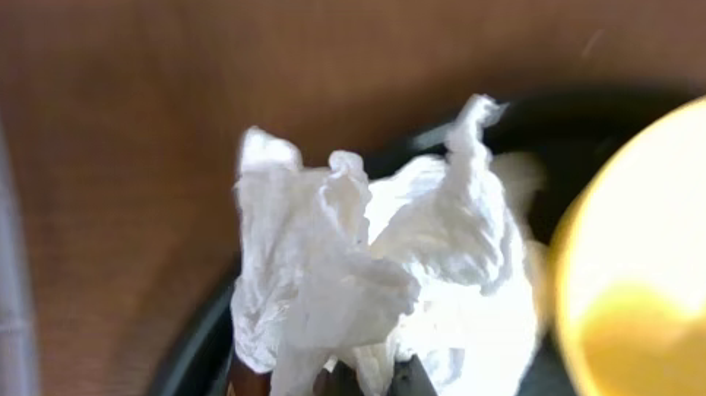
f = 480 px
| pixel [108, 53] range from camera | 19.8 centimetres |
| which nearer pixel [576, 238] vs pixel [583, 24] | Pixel [576, 238] |
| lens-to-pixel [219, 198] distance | 18.9 centimetres |
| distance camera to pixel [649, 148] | 13.3 centimetres |
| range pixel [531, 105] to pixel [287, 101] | 9.4 centimetres |
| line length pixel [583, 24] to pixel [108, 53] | 19.4 centimetres |
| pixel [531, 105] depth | 16.8 centimetres |
